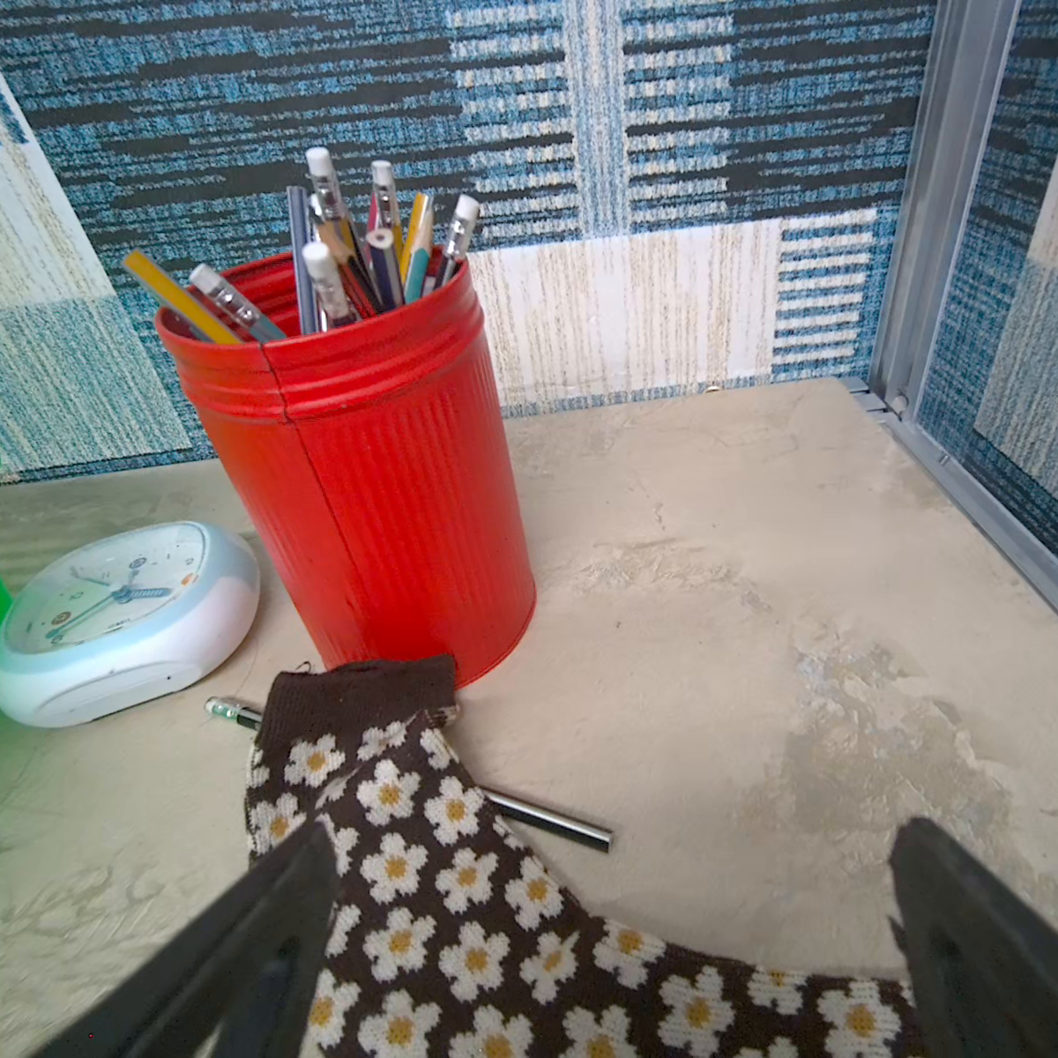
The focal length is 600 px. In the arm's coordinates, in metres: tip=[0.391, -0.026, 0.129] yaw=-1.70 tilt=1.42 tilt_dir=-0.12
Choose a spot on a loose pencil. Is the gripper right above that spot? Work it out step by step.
Loose pencil: at (557, 825)
Going straight down, the gripper lands: below the picture
Error right in the picture ≈ -0.029 m
Error up in the picture ≈ 0.072 m
Picture right, in the arm's axes = (cos(yaw), sin(yaw)) = (cos(-1.70), sin(-1.70)) = (-0.129, -0.992)
Picture up, in the arm's axes = (-sin(yaw), cos(yaw)) = (0.992, -0.129)
Move = error right × picture right + error up × picture up = -0.029 × (-0.129, -0.992) + 0.072 × (0.992, -0.129) = (0.075, 0.019) m
New position = tip + move = (0.391, -0.026) + (0.075, 0.019) = (0.466, -0.007) m
Length of the move = √(0.075² + 0.019²) = 0.077 m
Lined up (within 0.02 m)? 0.077 ≥ 0.02, so no
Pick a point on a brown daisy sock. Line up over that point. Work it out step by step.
Brown daisy sock: at (474, 915)
Going straight down, the gripper lands: below the picture
Error right in the picture ≈ -0.055 m
Error up in the picture ≈ 0.042 m
Picture right, in the arm's axes = (cos(yaw), sin(yaw)) = (cos(-1.70), sin(-1.70)) = (-0.129, -0.992)
Picture up, in the arm's axes = (-sin(yaw), cos(yaw)) = (0.992, -0.129)
Move = error right × picture right + error up × picture up = -0.055 × (-0.129, -0.992) + 0.042 × (0.992, -0.129) = (0.049, 0.049) m
New position = tip + move = (0.391, -0.026) + (0.049, 0.049) = (0.440, 0.023) m
Length of the move = √(0.049² + 0.049²) = 0.069 m
Lined up already (within 0.02 m)? 0.069 ≥ 0.02, so no
